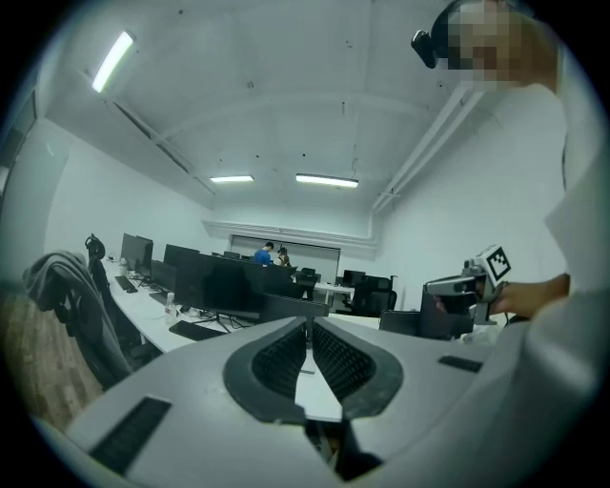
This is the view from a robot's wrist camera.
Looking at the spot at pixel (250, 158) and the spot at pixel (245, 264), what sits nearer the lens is the spot at pixel (245, 264).
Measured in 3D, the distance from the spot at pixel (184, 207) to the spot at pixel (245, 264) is 4.1 m.
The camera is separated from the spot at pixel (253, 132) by 2.3 m.
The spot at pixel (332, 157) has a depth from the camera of 2.7 m.
